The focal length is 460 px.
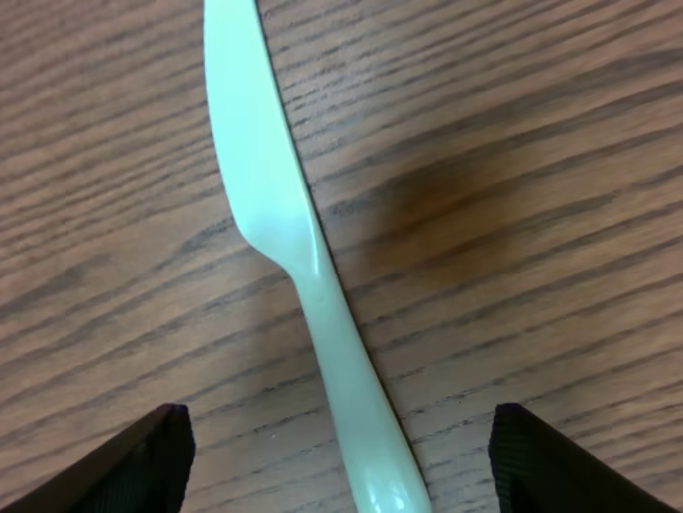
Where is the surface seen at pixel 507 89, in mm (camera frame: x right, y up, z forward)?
(43, 43, 119)

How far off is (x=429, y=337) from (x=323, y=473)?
5.5cm

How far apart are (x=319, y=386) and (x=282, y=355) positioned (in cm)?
1.5

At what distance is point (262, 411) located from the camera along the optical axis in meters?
0.141

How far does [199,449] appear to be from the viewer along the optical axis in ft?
0.474

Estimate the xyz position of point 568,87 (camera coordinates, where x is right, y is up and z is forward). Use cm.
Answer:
(5.8, 4.3, 11.8)

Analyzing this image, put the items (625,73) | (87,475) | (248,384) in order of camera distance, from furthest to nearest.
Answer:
1. (248,384)
2. (625,73)
3. (87,475)

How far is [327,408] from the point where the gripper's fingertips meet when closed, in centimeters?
4.6

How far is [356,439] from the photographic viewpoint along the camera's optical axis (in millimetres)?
139

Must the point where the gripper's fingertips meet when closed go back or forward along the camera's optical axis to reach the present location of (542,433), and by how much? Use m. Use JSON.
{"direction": "back", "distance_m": 0.018}

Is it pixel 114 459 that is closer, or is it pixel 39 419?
pixel 114 459

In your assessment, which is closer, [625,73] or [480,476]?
[625,73]

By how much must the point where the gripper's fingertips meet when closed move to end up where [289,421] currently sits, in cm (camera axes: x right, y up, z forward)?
(-1.4, -1.6, 4.6)

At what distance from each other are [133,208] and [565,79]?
0.122 metres

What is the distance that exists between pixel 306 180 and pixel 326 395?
0.063m

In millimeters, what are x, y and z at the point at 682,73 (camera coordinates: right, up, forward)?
(86, 46, 116)

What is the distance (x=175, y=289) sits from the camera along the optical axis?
0.442 ft

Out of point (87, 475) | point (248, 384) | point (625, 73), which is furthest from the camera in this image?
point (248, 384)

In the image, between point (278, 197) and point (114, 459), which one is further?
point (278, 197)

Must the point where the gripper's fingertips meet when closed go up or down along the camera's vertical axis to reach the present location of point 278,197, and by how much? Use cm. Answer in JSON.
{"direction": "up", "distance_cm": 5.1}

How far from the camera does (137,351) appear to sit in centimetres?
13.9

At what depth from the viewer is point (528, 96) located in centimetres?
11.9

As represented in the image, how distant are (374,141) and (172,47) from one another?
0.194ft

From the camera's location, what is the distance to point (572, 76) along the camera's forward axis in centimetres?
11.7

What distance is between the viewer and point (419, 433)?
0.458 feet

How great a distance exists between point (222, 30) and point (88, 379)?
11.1 centimetres

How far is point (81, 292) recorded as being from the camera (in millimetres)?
136
